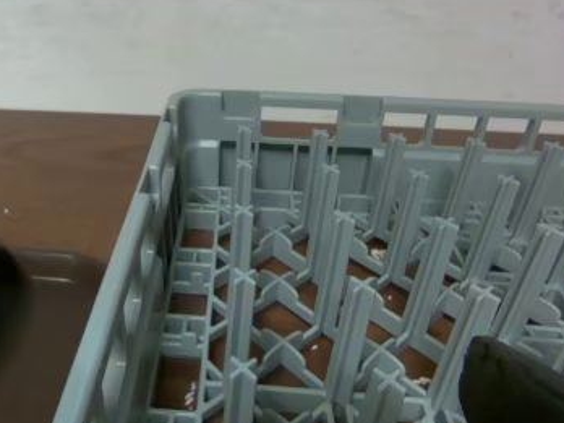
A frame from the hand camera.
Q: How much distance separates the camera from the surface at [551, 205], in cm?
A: 42.8 cm
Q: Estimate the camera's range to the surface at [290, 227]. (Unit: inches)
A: 16.2 in
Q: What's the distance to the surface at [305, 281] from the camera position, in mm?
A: 365 mm
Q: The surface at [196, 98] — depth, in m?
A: 0.385 m
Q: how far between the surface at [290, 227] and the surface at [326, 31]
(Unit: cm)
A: 25.1 cm
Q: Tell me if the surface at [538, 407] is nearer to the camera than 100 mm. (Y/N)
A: Y
